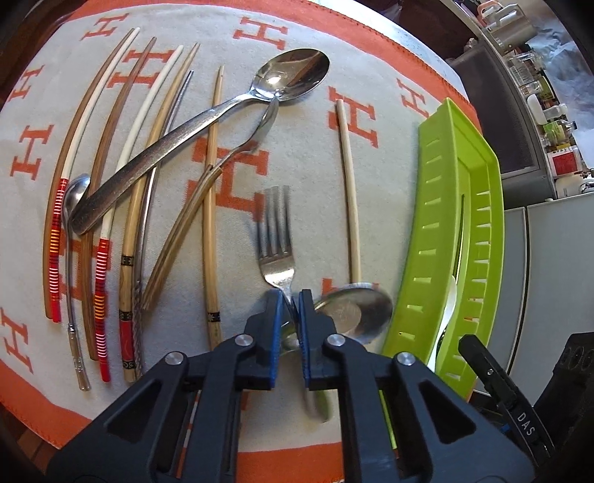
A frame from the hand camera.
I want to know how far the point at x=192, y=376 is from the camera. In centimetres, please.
6.2 centimetres
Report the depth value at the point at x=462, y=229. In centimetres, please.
19.3 centimetres
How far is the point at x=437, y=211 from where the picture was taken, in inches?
5.6 inches
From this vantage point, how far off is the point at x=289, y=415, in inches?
4.8 inches
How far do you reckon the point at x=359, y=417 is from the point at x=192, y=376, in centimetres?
5.5 centimetres
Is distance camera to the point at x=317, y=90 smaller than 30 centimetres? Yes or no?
yes
